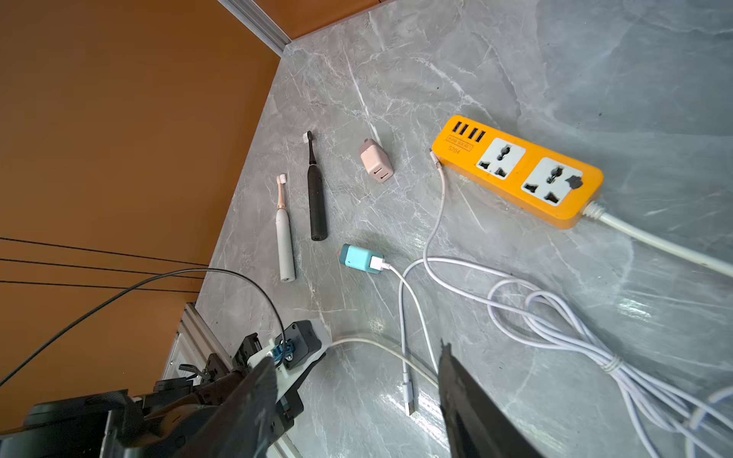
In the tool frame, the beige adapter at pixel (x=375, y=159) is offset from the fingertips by 20 millimeters right, 4 millimeters up and 288 millimeters forward.
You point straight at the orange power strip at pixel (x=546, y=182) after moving 169 millimeters right and 15 millimeters up.
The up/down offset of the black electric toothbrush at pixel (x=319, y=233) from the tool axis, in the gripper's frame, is 112 millimeters down.
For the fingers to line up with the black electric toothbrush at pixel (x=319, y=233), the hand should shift 68 millimeters left.
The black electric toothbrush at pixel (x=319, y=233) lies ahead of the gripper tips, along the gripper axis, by 306 millimeters.
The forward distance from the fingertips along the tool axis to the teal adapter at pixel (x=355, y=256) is 228 millimeters.
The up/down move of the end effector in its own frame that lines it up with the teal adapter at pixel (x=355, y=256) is 103 millimeters down.
